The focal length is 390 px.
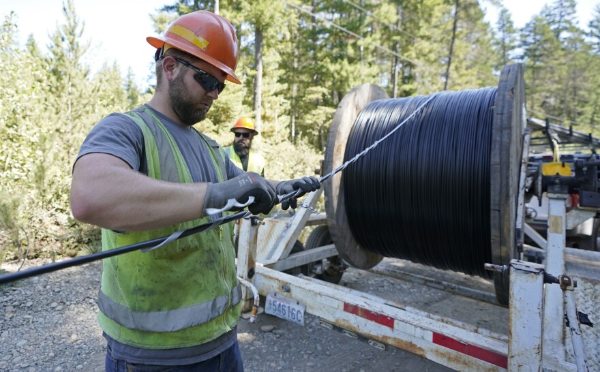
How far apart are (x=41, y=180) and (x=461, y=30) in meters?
28.8

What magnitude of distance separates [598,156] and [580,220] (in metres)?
0.74

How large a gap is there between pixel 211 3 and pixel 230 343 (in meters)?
16.5

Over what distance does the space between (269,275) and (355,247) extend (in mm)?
1082

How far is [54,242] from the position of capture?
6.41 metres

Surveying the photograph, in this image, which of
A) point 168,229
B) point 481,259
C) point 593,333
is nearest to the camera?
point 168,229

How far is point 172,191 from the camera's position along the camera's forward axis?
116 cm

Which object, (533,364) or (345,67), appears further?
(345,67)

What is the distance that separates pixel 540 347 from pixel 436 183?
1.69 m

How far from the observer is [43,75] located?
31.7ft

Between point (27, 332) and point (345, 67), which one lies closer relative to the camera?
point (27, 332)

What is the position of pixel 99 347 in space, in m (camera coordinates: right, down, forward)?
(-1.92, 1.54, 3.76)

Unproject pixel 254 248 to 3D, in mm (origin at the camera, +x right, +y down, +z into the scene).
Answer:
(-431, 594, 3736)

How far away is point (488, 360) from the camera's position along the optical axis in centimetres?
227

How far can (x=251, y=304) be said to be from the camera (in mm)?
3939

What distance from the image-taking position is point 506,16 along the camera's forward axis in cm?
4500

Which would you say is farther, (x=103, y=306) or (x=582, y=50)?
(x=582, y=50)

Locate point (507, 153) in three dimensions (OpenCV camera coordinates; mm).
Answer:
(1469, -229, 2779)

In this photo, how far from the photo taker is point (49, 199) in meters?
6.96

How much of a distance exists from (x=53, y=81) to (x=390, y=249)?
11.2 metres

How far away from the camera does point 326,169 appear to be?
148 inches

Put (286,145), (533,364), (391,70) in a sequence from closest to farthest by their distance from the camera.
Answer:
1. (533,364)
2. (286,145)
3. (391,70)

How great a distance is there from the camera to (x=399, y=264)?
275 inches
